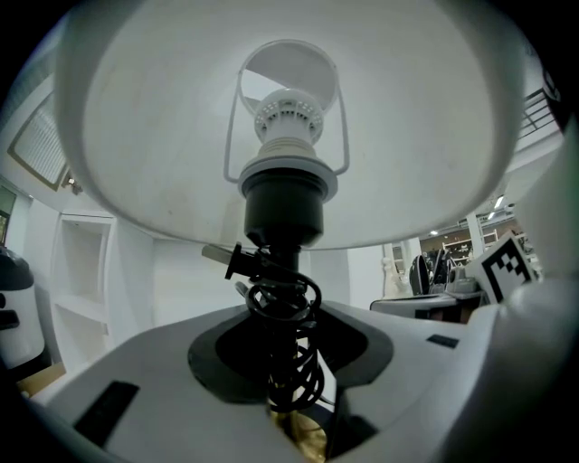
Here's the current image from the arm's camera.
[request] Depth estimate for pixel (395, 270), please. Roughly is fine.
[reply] 64 centimeters
